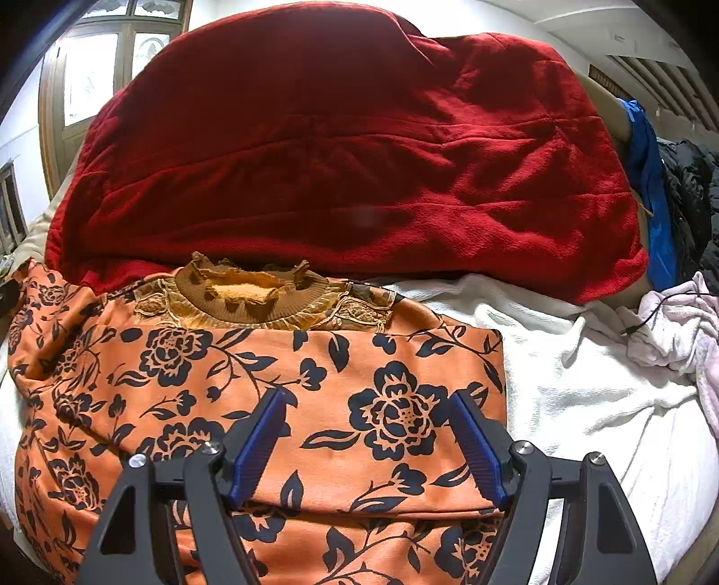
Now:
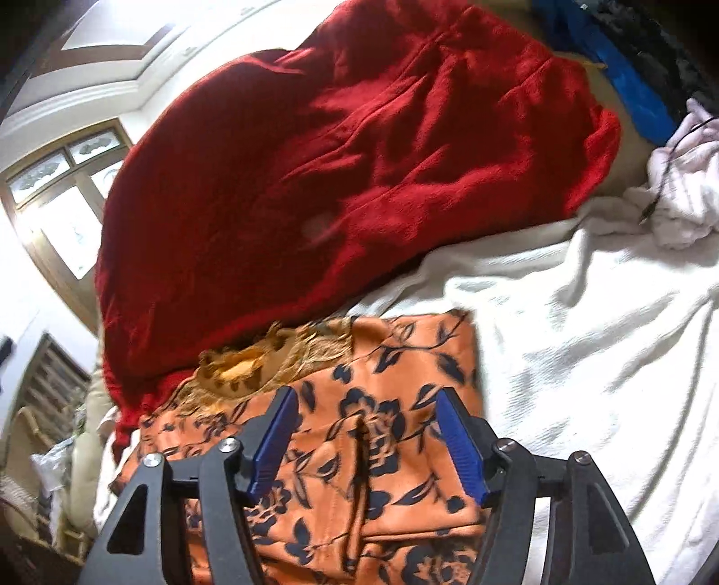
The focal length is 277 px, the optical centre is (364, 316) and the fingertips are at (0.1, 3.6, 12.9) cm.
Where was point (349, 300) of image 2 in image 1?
[384, 277]
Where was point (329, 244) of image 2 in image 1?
[392, 217]
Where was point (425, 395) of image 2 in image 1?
[473, 390]
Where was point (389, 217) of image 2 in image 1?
[456, 227]
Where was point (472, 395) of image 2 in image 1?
[505, 403]
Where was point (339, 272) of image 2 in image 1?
[391, 248]
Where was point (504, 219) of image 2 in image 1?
[537, 281]
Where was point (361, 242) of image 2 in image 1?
[425, 233]
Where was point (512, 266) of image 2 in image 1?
[529, 318]
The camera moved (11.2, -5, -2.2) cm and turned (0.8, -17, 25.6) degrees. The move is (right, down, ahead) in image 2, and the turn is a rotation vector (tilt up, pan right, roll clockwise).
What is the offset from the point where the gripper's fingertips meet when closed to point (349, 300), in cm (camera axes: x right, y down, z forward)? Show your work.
In image 1: (384, 277)
Lens distortion: small
Corrected for the turn = (384, 277) rotated by (-0.8, 17, -25.6) degrees = (448, 255)
Disparity in x = 448 - 349 = 99 px
Pixels from centre = 448 - 364 = 84 px
Depth = (focal length * move right - pixels from centre * move ahead) / disparity = (277 * 11.2 - 84 * (-2.2)) / 99 = (3102.4 - (-184.8)) / 99 = 3287.2 / 99 = 33.2 cm
Right of the camera = (x - centre x) * depth / focal length = (349 - 364) * 33.2 / 277 = -1.8 cm
Down from the camera = (y - centre y) * depth / focal length = (300 - 316) * 33.2 / 277 = -1.9 cm
Offset = (right, down, depth) - fingertips = (-1.8, -1.9, 33.2) - (0.1, 3.6, 12.9) = (-1.9, -5.5, 20.3) cm
Would the fingertips close on that exact spot? no
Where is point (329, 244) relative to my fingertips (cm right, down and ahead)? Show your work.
In image 1: (392, 217)
Lens distortion: small
Corrected for the turn = (392, 217) rotated by (-0.8, 17, -25.6) degrees = (428, 195)
Disparity in x = 428 - 329 = 99 px
Pixels from centre = 428 - 364 = 64 px
Depth = (focal length * move right - pixels from centre * move ahead) / disparity = (277 * 11.2 - 64 * (-2.2)) / 99 = (3102.4 - (-140.8)) / 99 = 3243.2 / 99 = 32.8 cm
Right of the camera ~ -4.2 cm
Down from the camera ~ -8.8 cm
Offset = (right, down, depth) - fingertips = (-4.2, -8.8, 32.8) - (0.1, 3.6, 12.9) = (-4.3, -12.4, 19.9) cm
Would the fingertips close on that exact spot? no
